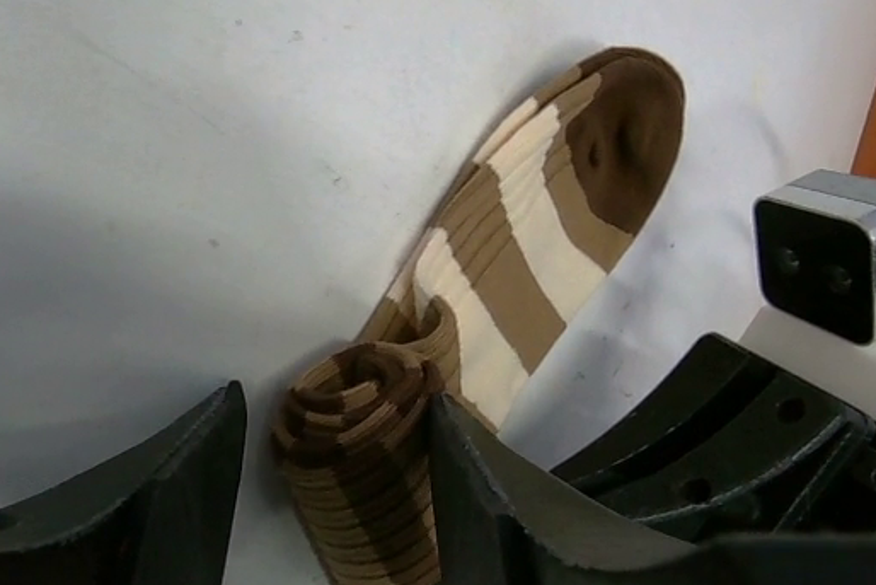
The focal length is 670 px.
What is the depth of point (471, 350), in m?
0.201
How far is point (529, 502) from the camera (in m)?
0.086
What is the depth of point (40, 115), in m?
0.115
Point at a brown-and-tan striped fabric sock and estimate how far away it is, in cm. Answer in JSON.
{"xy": [554, 196], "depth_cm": 20.0}
